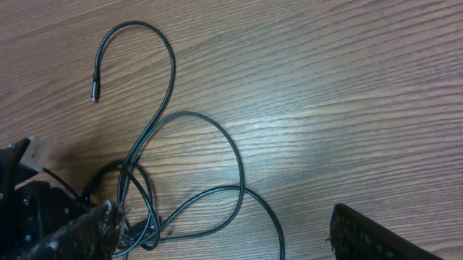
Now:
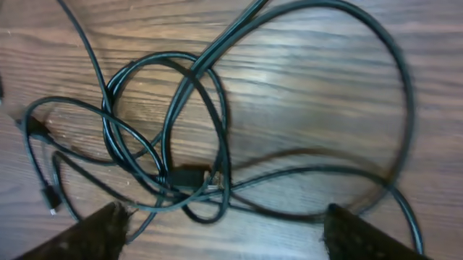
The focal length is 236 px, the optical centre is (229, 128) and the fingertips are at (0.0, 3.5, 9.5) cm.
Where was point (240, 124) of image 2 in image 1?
[162, 189]
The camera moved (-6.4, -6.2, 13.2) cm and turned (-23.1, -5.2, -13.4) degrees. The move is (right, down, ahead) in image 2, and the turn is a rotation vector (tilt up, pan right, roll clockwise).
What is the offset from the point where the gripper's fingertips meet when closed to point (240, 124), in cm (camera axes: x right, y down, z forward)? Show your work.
In image 1: (162, 189)
Lens distortion: small
Corrected for the turn = (162, 189) rotated by (23.1, 5.2, 13.4) degrees = (184, 79)
Disparity in x = 184 − 240 = -56 px
Pixels from centre = 184 − 229 = -45 px
Depth = (focal length × move right − pixels from centre × move ahead) / disparity = (236 × (-6.4) − (-45) × 13.2) / (-56) = (-1510.4 − (-594)) / (-56) = -916.4 / (-56) = 16.4 cm
Right of the camera = (x − centre x) × depth / focal length = (240 − 229) × 16.4 / 236 = 0.8 cm
Down from the camera = (y − centre y) × depth / focal length = (124 − 128) × 16.4 / 236 = -0.3 cm
From the fingertips = (right, down, depth) − fingertips = (0.8, -0.3, 16.4) − (0.0, 3.5, 9.5) = (0.8, -3.8, 6.9) cm
Between the fingers? no
